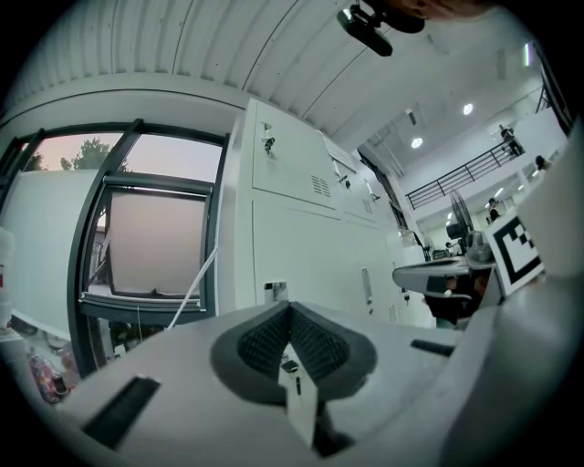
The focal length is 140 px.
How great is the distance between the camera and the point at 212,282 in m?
0.689

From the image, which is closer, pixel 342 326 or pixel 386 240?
pixel 342 326

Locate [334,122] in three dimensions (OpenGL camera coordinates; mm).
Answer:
(531, 1360, -1373)

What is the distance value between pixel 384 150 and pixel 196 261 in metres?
5.872

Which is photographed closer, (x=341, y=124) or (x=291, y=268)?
(x=291, y=268)

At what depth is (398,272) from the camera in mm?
152

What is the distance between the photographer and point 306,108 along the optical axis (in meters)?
1.201

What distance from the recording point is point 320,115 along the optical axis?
4.210ft

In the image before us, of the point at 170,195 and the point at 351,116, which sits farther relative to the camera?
the point at 351,116

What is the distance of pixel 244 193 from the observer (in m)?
0.242

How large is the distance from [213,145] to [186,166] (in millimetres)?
381

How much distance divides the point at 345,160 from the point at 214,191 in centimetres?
84.5

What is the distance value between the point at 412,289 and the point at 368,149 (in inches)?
199.83

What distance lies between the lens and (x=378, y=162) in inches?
166.24

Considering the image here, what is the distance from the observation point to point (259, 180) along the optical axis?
27.2 cm

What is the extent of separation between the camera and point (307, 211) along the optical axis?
32.0 centimetres

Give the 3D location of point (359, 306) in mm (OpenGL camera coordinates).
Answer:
(176, -187, -311)

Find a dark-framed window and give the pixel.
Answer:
[155,246]
